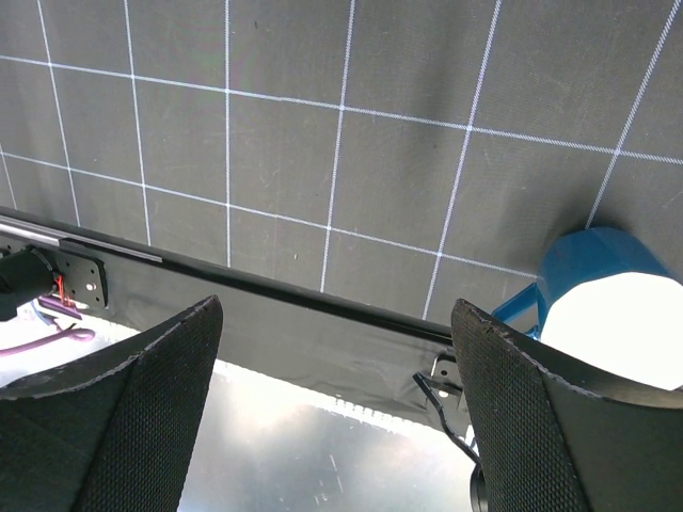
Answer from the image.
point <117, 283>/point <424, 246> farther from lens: Point <117, 283>.
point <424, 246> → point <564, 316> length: 149 mm.
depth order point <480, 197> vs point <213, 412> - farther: Point <213, 412>.
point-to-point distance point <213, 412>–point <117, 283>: 207 mm.
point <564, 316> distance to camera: 237 mm.
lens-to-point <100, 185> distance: 465 mm.
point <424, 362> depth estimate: 414 mm.
